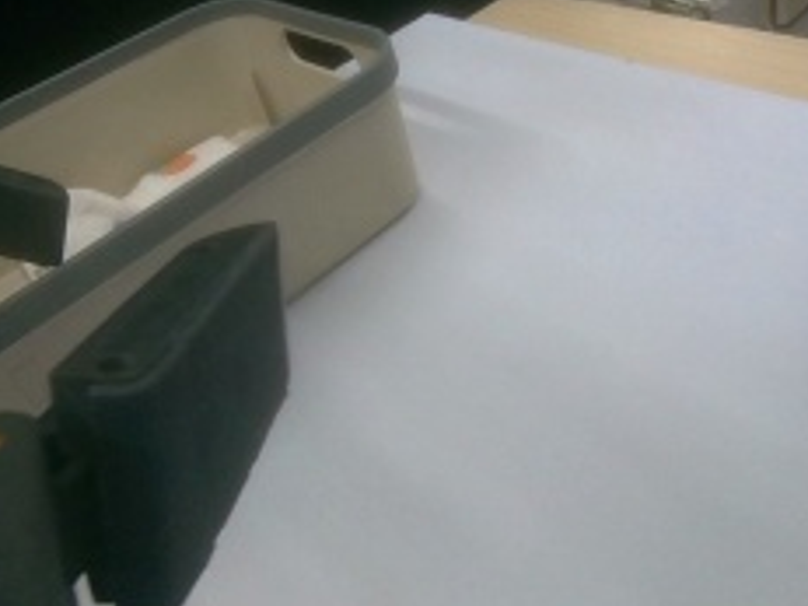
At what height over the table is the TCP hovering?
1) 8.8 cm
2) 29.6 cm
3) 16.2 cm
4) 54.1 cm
3
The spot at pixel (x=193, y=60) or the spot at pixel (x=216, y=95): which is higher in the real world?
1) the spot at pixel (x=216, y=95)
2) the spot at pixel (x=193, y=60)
2
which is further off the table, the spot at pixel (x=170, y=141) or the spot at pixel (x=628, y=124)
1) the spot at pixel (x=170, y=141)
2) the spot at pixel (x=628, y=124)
1
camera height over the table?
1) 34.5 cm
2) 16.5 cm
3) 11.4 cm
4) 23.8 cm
4
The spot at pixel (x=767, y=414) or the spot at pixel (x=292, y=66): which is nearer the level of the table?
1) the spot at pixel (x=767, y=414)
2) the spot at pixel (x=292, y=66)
1
